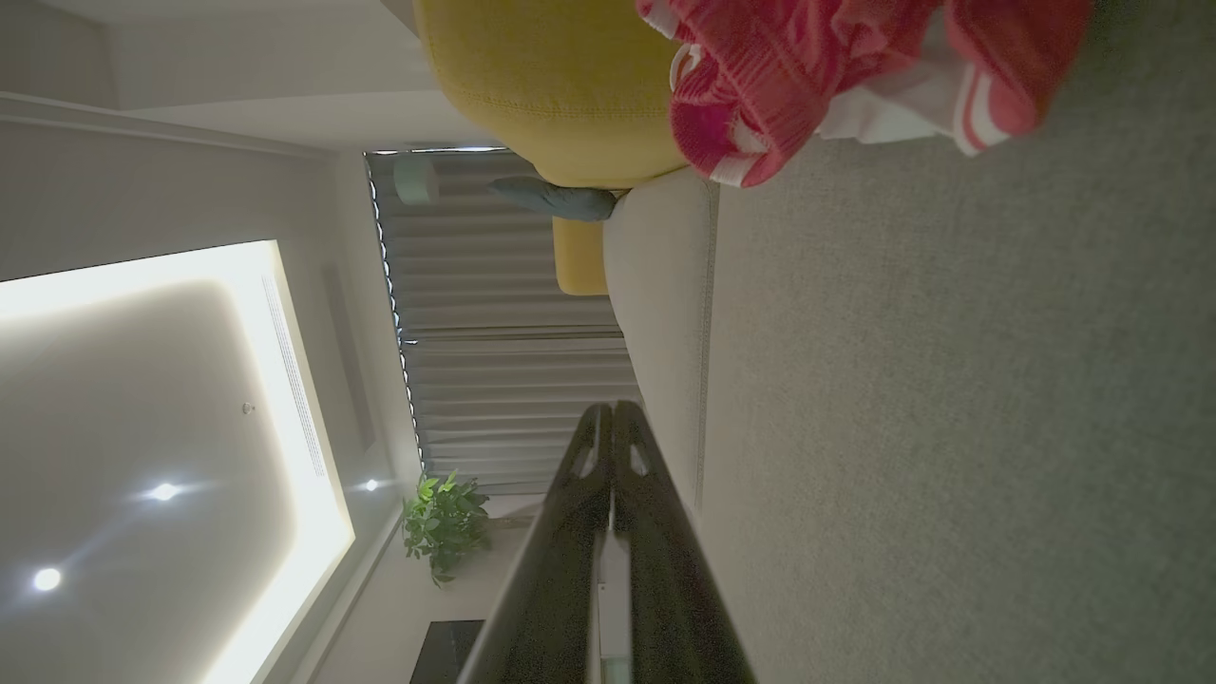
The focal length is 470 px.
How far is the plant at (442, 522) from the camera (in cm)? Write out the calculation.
Physical span ≈ 67.6 cm
Opposite edges: (407, 554), (477, 492)
Span in pixels = √((477 − 407)² + (554 − 492)²) = 94 px
Depth = focal length × physical span ÷ span in pixels = 470 × 67.6 ÷ 94 = 338.0 cm
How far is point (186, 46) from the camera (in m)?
1.543
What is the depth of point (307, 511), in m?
3.023
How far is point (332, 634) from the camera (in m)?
2.961
